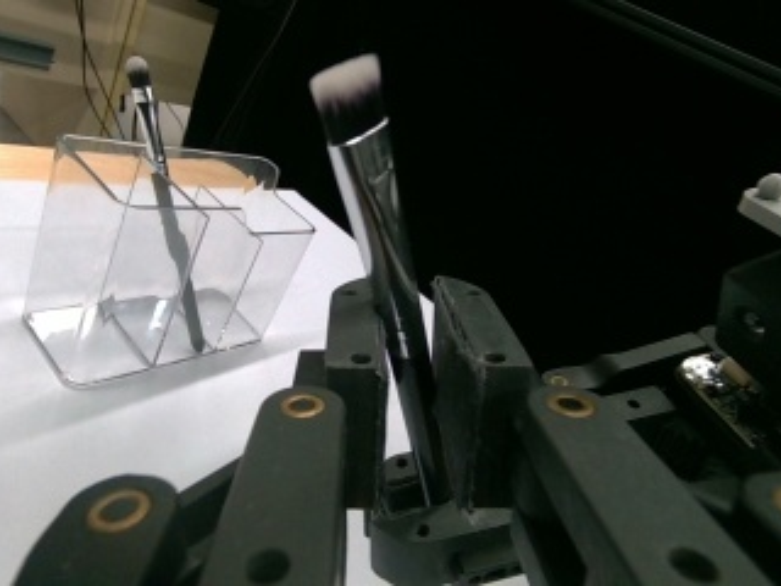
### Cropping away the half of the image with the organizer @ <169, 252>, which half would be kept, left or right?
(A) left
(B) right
B

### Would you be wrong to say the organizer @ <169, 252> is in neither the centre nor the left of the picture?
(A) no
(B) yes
B

